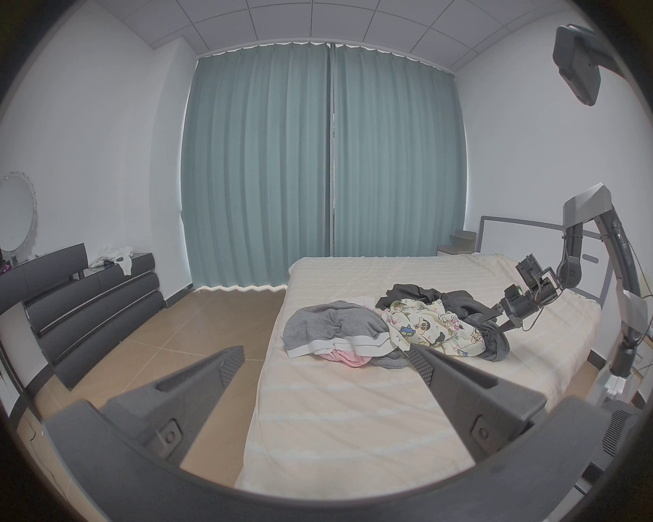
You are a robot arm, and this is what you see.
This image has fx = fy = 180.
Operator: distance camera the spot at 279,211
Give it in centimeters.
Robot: 168.1 cm
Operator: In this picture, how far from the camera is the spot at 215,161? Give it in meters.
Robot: 1.457 m
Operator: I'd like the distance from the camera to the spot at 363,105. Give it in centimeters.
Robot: 144.0 cm
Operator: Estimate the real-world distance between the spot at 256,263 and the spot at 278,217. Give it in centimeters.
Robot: 53.8 cm
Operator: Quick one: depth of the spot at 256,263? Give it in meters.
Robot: 1.807 m
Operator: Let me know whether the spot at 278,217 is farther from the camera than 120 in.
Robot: No
